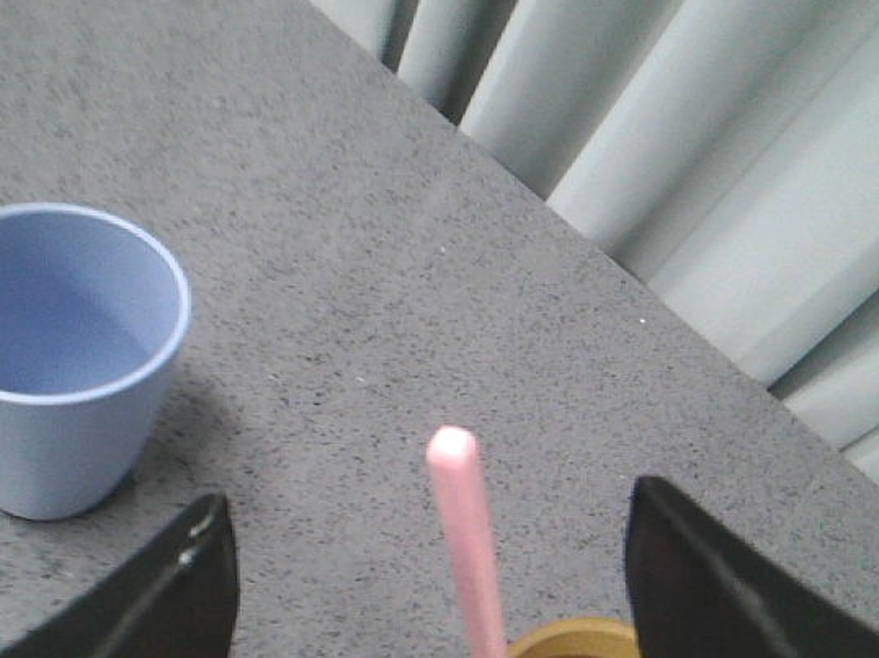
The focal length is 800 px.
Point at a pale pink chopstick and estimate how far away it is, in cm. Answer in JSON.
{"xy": [455, 464], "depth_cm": 12.8}
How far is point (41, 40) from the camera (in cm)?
46.7
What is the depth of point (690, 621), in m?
0.09
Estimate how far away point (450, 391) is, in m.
0.41
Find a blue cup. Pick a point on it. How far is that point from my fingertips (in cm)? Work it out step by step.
Where the fingertips would meet: pixel (446, 548), depth ≈ 11.7 cm
Blue cup: pixel (51, 309), depth ≈ 29.2 cm
Forward = object depth - fingertip depth = 29.2 - 11.7 = 17.5 cm
Right of the fingertips ≈ -13.8 cm
Down from the fingertips ≈ -3.8 cm
Total distance = √(forward² + right² + down²) = √(17.5² + (-13.8)² + (-3.8)²) = 22.6 cm
